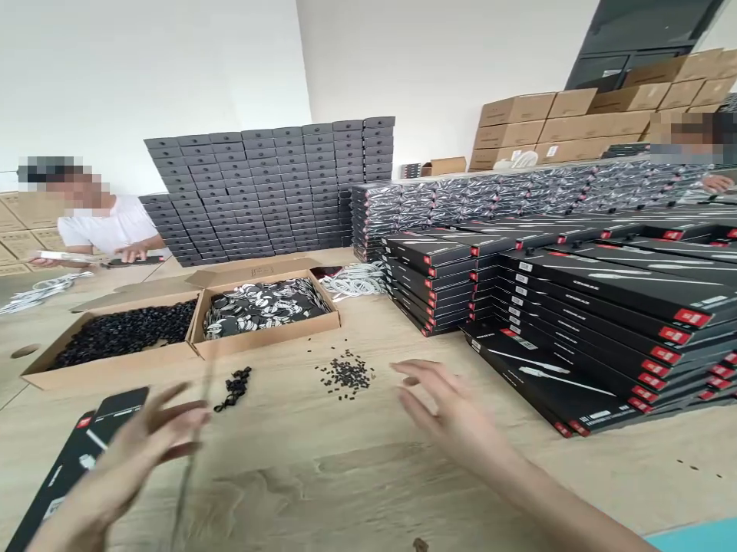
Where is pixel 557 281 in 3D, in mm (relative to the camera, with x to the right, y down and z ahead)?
(257, 10, 409)

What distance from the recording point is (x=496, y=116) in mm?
2455

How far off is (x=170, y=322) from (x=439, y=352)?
64.0 cm

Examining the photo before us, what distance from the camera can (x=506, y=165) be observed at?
237.8 cm

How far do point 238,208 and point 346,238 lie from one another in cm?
45.5

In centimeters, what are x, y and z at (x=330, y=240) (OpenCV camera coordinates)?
(-16.7, -19.8, 102.5)

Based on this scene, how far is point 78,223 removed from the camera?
0.893m

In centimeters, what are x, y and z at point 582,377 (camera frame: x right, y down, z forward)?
(29.5, 19.2, 42.8)

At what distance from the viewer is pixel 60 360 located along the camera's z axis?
38.7 centimetres

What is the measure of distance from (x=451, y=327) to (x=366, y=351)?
179 mm

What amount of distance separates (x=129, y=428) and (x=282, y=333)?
1.030ft

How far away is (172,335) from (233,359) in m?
0.213

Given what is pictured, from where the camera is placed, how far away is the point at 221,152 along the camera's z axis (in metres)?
0.691

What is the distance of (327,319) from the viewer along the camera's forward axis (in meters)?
0.552

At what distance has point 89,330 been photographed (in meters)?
0.484

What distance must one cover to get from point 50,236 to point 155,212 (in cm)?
265.6

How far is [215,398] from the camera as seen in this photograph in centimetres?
37.2

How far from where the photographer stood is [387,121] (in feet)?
2.574
